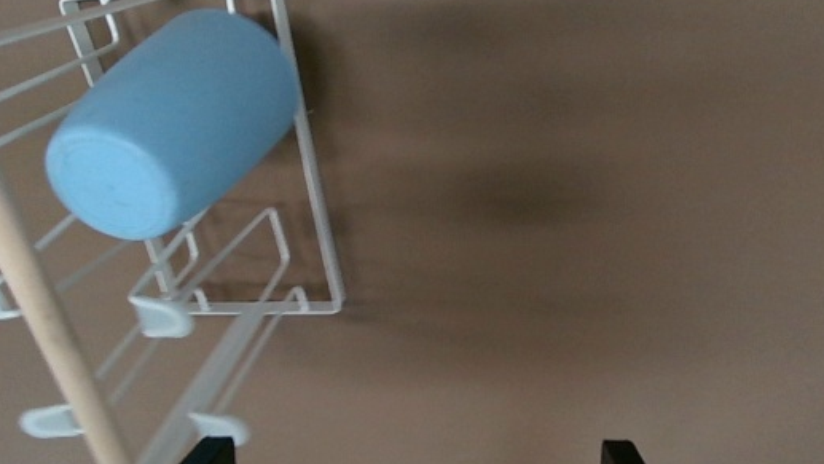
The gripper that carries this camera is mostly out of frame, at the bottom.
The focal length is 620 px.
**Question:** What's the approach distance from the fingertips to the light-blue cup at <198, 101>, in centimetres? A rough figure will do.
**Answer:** 11 cm

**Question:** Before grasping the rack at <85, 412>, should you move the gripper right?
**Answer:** no

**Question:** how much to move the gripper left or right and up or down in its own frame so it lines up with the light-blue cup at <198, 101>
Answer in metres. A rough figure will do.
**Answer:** left by 0.10 m; up by 0.10 m

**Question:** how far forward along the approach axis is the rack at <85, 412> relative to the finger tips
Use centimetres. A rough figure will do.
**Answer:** 11 cm

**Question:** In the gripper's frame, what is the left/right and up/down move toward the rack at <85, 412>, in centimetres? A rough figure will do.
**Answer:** left by 16 cm; down by 4 cm

